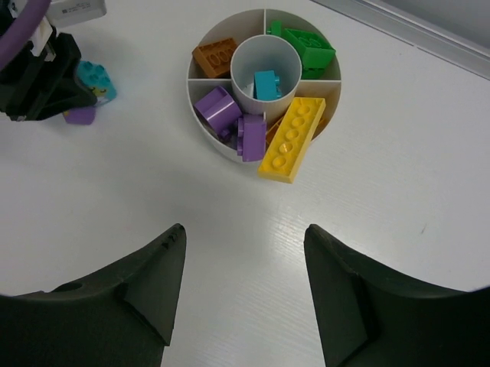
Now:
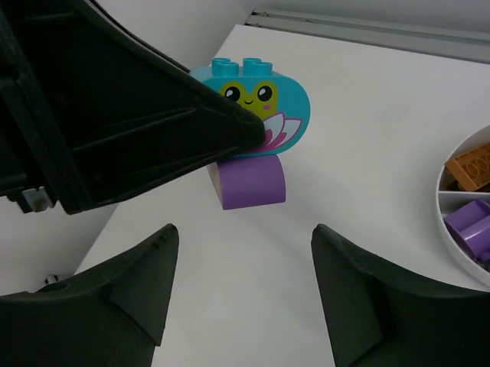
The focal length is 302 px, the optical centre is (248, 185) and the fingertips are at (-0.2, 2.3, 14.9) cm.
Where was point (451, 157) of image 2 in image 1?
[197, 46]
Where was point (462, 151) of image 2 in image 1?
[206, 42]
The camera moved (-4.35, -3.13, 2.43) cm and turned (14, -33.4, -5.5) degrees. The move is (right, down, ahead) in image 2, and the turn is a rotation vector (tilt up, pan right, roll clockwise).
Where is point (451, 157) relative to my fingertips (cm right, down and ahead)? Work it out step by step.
In image 1: (197, 46)
Lens distortion: small
Corrected for the turn = (197, 46) rotated by (-14, 33.4, 5.5) degrees = (389, 126)
Shift in x = 389 - 451 = -62 px
Pixels from centre = 389 - 248 = 141 px
Depth = (focal length × move right - pixels from centre × move ahead) / shift = (302 × (-4.35) - 141 × 2.43) / (-62) = (-1313.7 - 342.63) / (-62) = -1656.33 / (-62) = 26.7 cm
Right of the camera ≈ 18.2 cm
Down from the camera ≈ -2.5 cm
From the fingertips = (right, down, depth) - fingertips = (18.2, -2.5, 26.7) - (-0.2, 2.3, 14.9) = (18.4, -4.8, 11.8) cm
Between the fingers? no
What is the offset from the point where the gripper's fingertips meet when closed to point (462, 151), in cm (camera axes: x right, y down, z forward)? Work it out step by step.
In image 1: (206, 42)
Lens distortion: small
Corrected for the turn = (206, 42) rotated by (-14, 33.4, 5.5) degrees = (400, 122)
Shift in x = 400 - 462 = -62 px
Pixels from centre = 400 - 248 = 152 px
Depth = (focal length × move right - pixels from centre × move ahead) / shift = (302 × (-4.35) - 152 × 2.43) / (-62) = (-1313.7 - 369.36) / (-62) = -1683.06 / (-62) = 27.1 cm
Right of the camera ≈ 19.4 cm
Down from the camera ≈ -3.1 cm
From the fingertips = (right, down, depth) - fingertips = (19.4, -3.1, 27.1) - (-0.2, 2.3, 14.9) = (19.6, -5.4, 12.2) cm
Between the fingers? no
